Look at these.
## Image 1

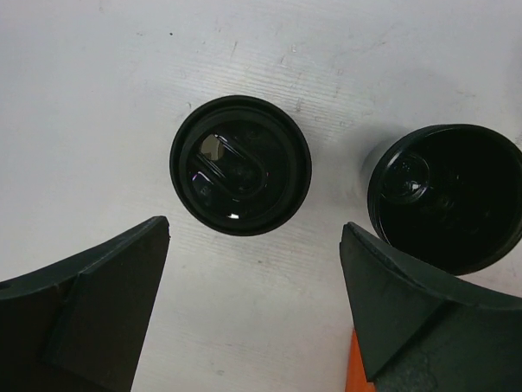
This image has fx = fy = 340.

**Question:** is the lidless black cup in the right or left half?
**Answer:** Right

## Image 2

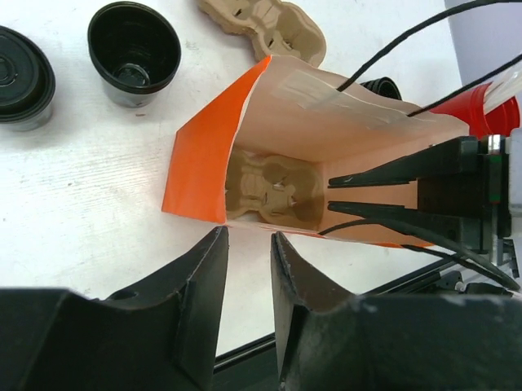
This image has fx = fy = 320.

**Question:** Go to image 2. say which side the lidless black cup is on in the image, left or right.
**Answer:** Left

